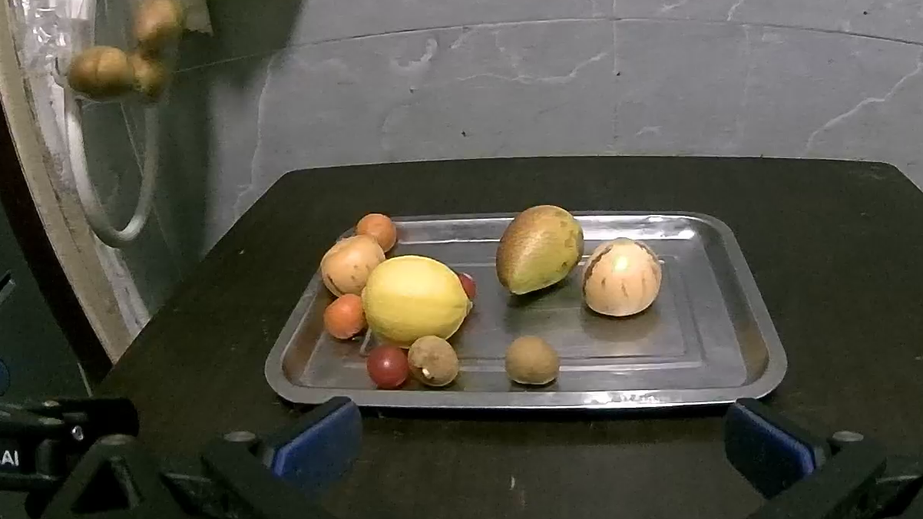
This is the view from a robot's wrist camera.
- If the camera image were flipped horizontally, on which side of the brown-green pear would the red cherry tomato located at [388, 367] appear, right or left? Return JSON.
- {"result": "right"}
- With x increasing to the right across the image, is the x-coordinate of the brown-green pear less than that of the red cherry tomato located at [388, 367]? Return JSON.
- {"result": "no"}
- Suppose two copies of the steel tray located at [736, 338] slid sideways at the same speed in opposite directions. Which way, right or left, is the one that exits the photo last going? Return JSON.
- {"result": "left"}
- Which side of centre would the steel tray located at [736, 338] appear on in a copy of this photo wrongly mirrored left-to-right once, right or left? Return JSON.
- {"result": "left"}
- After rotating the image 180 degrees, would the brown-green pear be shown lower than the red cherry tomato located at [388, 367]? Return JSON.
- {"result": "yes"}
